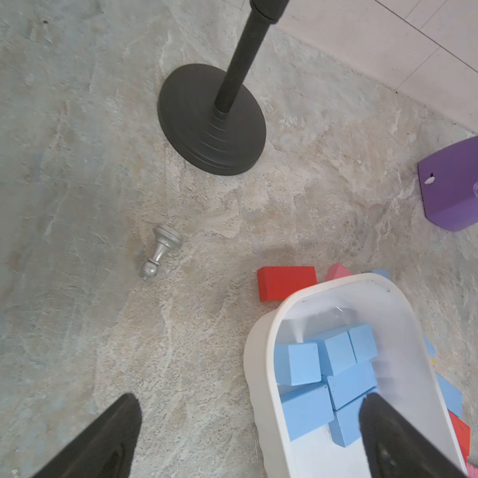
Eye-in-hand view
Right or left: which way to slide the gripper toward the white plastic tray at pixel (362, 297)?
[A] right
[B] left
[A] right
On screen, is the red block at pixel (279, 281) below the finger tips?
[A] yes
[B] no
[B] no
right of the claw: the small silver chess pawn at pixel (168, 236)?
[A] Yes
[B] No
[B] No
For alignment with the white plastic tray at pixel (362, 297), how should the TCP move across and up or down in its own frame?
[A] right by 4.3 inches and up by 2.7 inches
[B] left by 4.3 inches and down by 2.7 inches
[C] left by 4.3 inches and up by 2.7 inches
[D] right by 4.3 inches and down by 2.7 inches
[D] right by 4.3 inches and down by 2.7 inches
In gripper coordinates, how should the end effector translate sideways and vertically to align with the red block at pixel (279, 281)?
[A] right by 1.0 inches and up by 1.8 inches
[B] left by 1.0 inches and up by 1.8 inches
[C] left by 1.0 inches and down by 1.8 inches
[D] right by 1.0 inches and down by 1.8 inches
[D] right by 1.0 inches and down by 1.8 inches
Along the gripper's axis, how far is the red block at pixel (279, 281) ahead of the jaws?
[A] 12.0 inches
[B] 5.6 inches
[B] 5.6 inches
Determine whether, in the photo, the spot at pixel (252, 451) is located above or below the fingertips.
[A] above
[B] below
[B] below
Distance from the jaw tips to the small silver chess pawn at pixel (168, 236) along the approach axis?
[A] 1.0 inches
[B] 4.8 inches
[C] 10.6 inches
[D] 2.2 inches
[B] 4.8 inches
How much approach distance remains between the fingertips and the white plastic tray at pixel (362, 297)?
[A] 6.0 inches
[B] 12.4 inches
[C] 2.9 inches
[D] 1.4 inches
[A] 6.0 inches
